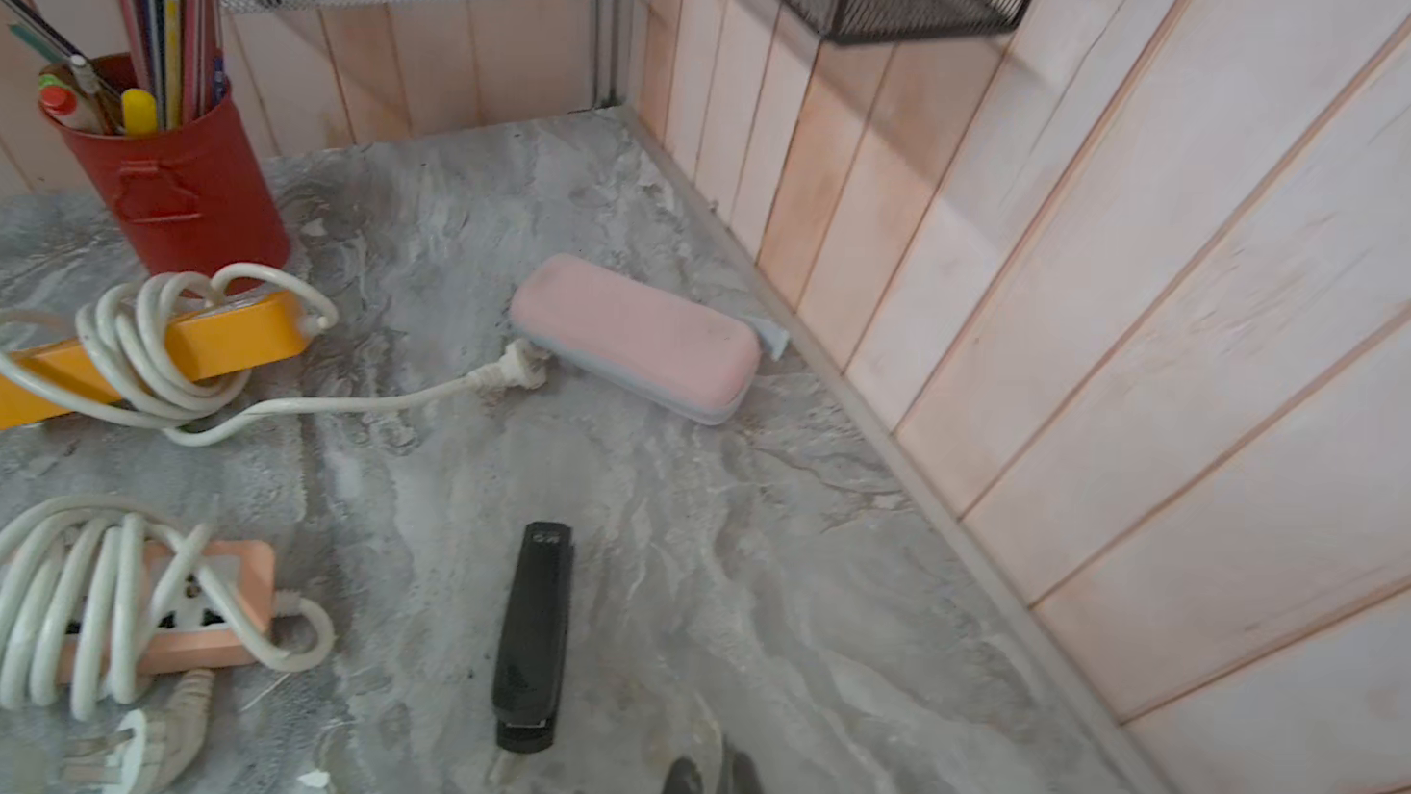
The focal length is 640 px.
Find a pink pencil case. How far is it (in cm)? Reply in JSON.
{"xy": [627, 331], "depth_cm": 44.4}
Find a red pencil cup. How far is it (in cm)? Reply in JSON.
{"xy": [185, 191], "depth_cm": 39.2}
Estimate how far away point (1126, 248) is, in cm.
32.6
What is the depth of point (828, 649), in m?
0.374
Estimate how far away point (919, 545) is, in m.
0.423
